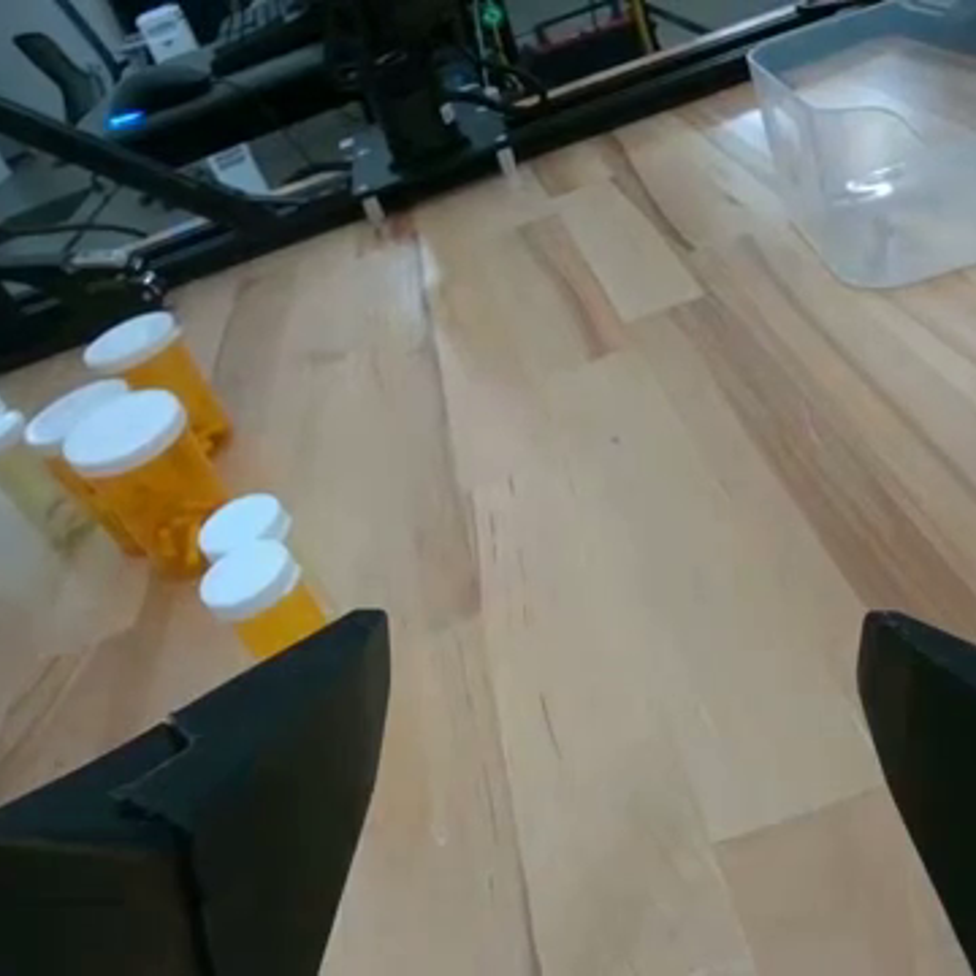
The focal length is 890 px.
<question>Would the round white cap at <145, 334> need a longer hook than the small bottle at <253, 592> to pull it in to the camera?</question>
<answer>Yes</answer>
<question>A robot ignoring depth compares the image sizes of the small bottle at <253, 592> and the round white cap at <145, 334>. Would it underestimate or overestimate the true size of the small bottle at <253, 592> relative to the round white cap at <145, 334>?</question>
<answer>Overestimate</answer>
